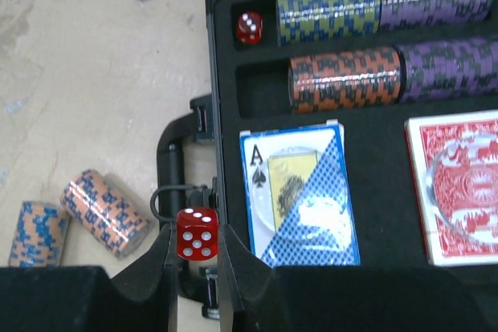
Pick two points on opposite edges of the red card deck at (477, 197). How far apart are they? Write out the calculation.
Real size ≈ 9.1 cm
Opposite edges: (469, 113), (484, 264)
Apparent size = √((484 − 469)² + (264 − 113)²) = 152 px
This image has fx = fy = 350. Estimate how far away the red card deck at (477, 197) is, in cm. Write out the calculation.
Distance = focal length × real size / apparent size = 350 × 9.1 / 152 = 21.0 cm
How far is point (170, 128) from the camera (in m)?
0.29
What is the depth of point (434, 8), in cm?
22.6
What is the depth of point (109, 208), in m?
0.27
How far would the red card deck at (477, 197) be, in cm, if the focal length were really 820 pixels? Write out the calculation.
Distance = focal length × real size / apparent size = 820 × 9.1 / 152 = 49.1 cm
